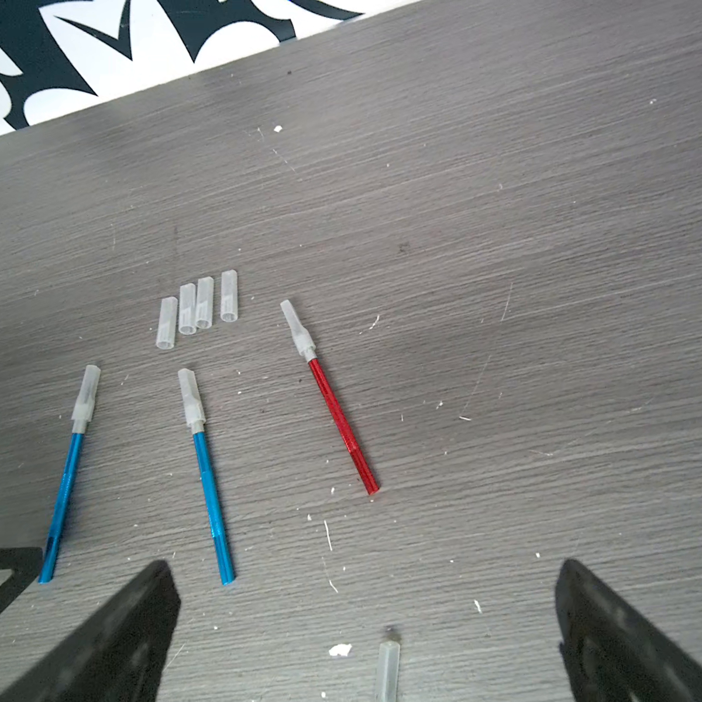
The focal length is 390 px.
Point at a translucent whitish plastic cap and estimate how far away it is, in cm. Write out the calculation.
Position in the image: (167, 320)
Edge pixels: (164, 349), (169, 296)
Apparent span = √((169 − 164)² + (349 − 296)²) = 53 px
True span ≈ 4.3 cm
Depth = focal length × true span ÷ apparent span = 390 × 4.3 ÷ 53 = 31.6 cm
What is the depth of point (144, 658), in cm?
8.1
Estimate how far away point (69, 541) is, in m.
0.281
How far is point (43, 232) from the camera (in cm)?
39.6
